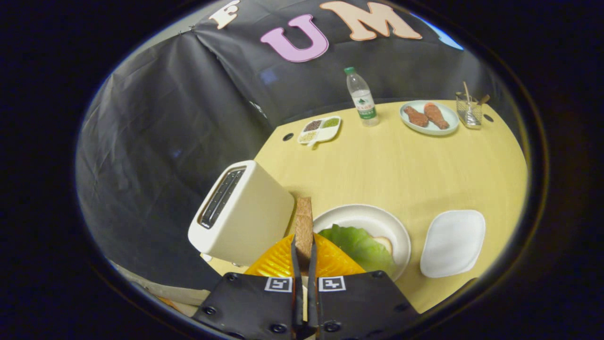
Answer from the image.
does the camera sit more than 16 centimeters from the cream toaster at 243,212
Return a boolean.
true
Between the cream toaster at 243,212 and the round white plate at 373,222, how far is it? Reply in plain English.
Straight-line distance, the round white plate at 373,222 to the cream toaster at 243,212: 9.0 inches.
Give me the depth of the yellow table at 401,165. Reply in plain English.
Relative to the camera, the yellow table at 401,165 sits at a depth of 12.7 inches.
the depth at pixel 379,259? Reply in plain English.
Pixel 379,259 sits 7.3 inches from the camera.
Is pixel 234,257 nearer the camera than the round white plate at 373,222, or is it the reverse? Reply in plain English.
Measured from the camera, the closer of pixel 234,257 and the round white plate at 373,222 is pixel 234,257.
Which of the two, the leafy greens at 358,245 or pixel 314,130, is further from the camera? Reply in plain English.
From the camera's viewpoint, the farther of the leafy greens at 358,245 and pixel 314,130 is pixel 314,130.
